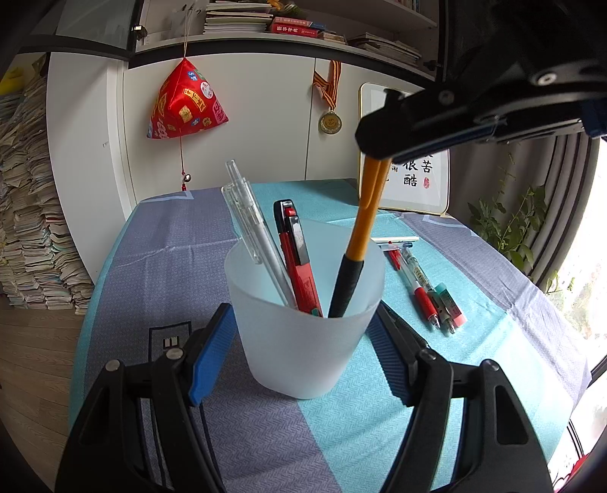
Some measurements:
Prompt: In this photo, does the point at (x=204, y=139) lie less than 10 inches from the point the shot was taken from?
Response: no

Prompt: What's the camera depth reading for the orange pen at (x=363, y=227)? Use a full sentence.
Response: In camera coordinates, the orange pen at (x=363, y=227) has a depth of 4 inches.

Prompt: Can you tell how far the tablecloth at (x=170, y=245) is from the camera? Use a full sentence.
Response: The tablecloth at (x=170, y=245) has a depth from the camera of 10 inches.

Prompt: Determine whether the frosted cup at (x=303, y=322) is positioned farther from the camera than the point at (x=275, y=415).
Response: no

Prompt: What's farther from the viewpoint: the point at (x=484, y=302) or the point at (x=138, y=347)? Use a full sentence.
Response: Of the point at (x=484, y=302) and the point at (x=138, y=347), the more distant from the viewpoint is the point at (x=484, y=302).

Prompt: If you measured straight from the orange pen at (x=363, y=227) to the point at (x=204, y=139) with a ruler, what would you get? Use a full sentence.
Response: The point at (x=204, y=139) lies at a distance from the orange pen at (x=363, y=227) of about 23 inches.

